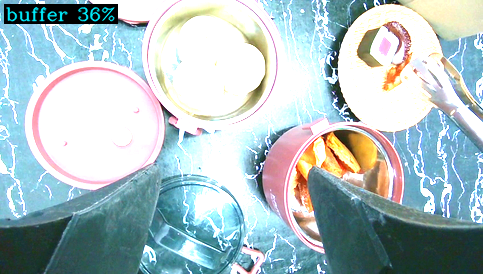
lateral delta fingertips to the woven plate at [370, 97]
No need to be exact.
The left/right displacement of the woven plate at [370, 97] relative to the tool tip is 197 mm to the right.

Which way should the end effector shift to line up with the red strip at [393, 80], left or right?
Relative to the end effector, the red strip at [393, 80] falls on the right.

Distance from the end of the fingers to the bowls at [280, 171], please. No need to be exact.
The straight-line distance between the gripper tips and the bowls at [280, 171] is 132 mm.

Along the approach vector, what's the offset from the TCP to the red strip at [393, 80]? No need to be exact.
For the fingertips to be even with the red strip at [393, 80], the arm must advance 208 mm.

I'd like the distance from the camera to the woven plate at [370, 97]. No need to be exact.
In this image, the depth of the woven plate at [370, 97] is roughly 357 mm.

